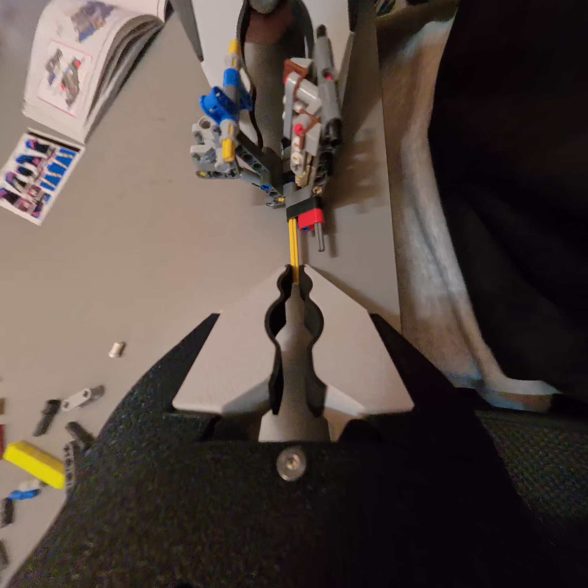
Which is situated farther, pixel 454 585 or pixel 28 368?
pixel 28 368

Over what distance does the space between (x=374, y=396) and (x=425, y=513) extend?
1.02 inches

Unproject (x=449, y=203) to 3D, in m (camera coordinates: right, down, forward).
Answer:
(0.116, -0.067, 0.184)

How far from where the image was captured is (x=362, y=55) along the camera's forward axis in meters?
0.177

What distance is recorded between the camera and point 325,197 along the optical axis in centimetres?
16.2

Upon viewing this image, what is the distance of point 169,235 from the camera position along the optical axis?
182 mm

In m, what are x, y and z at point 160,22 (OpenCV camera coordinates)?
(-0.124, -0.252, 0.228)

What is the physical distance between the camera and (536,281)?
0.148 metres

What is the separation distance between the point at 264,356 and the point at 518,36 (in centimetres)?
21.0

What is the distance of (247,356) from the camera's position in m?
0.079

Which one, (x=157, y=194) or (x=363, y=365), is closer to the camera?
(x=363, y=365)

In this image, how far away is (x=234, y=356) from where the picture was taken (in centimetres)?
7.9

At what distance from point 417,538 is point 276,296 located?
3.20 inches

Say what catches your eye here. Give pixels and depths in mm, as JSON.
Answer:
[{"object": "thin yellow axle", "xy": [293, 245], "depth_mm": 148}, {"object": "sticker sheet", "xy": [35, 178], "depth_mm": 227}, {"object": "small white pin", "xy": [117, 349], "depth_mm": 166}, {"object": "open instruction booklet", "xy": [82, 63], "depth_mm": 219}, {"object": "partly built lego model", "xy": [299, 197], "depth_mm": 142}]

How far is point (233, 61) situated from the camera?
0.339 feet

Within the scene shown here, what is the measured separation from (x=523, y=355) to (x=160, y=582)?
206 mm

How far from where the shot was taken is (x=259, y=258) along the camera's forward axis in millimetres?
163

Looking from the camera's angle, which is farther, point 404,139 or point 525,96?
point 404,139
